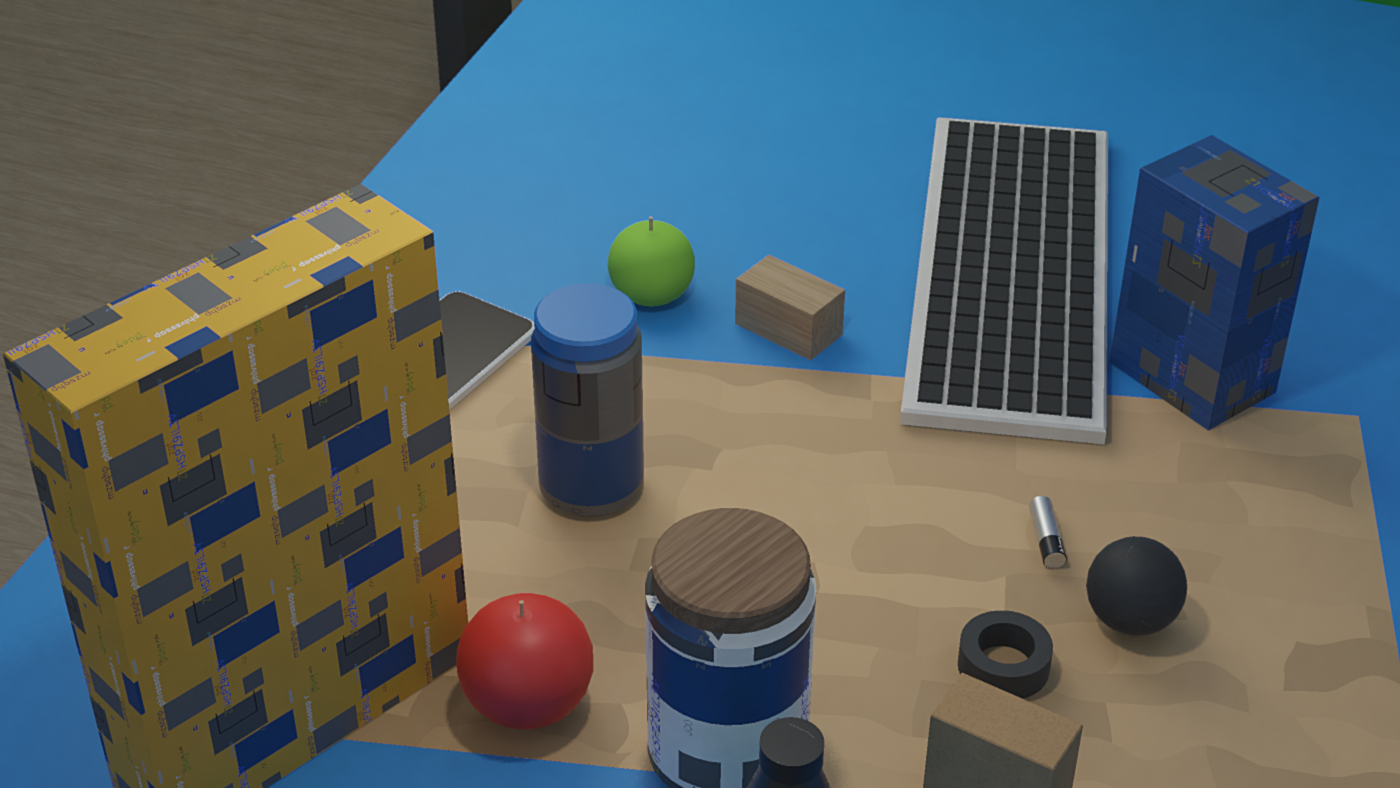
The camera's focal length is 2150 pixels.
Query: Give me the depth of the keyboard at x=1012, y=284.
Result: 1.48 m
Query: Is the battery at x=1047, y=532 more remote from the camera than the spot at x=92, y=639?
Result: yes
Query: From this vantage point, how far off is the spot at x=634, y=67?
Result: 1.73 m
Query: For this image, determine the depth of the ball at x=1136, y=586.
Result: 1.20 m
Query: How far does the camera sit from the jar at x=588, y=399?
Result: 1.25 m
